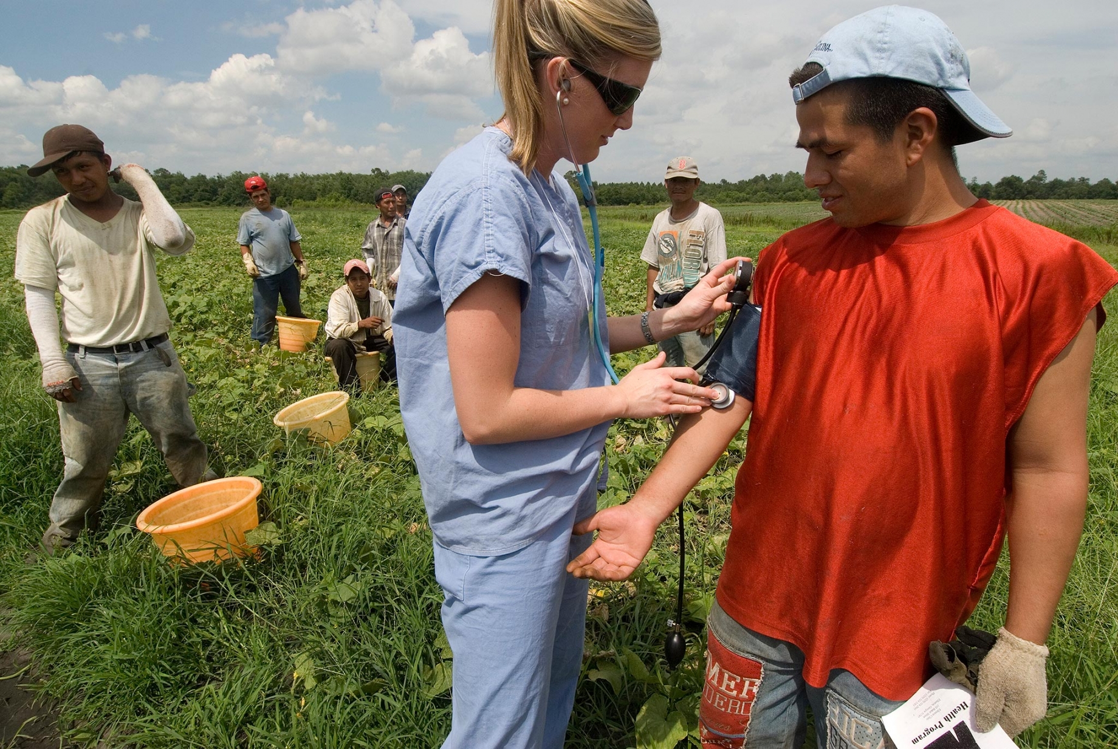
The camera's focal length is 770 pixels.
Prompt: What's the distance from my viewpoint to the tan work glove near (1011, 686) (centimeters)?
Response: About 100.7 cm from the camera.

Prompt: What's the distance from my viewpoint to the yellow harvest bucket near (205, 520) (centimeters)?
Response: About 222.2 cm from the camera.

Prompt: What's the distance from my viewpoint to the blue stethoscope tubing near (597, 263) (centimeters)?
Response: About 125.2 cm from the camera.

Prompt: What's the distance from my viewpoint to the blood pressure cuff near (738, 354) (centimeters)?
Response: About 118.7 cm from the camera.

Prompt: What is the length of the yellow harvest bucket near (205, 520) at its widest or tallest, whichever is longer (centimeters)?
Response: It comes to about 34.6 cm.

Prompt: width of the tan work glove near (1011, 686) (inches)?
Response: Close to 4.9 in.

